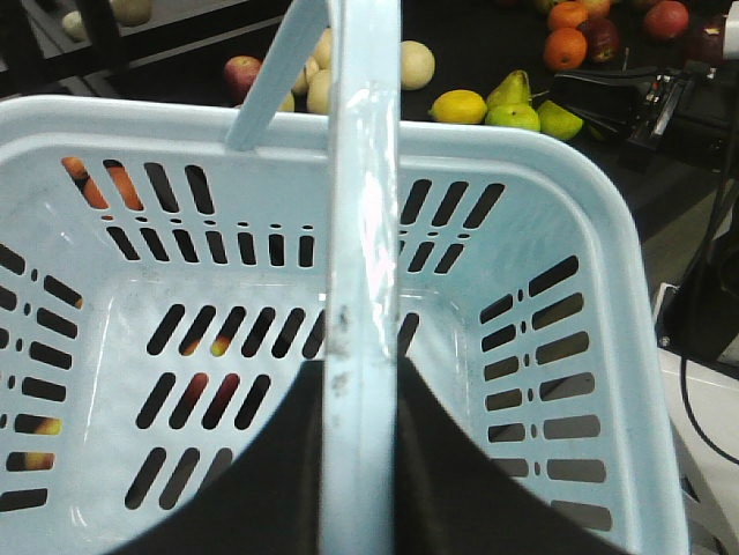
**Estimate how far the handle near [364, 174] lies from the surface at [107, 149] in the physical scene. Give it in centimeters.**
About 17.2 cm.

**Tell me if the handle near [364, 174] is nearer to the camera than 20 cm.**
Yes.

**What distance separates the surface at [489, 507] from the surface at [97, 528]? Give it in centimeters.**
About 29.6 cm.

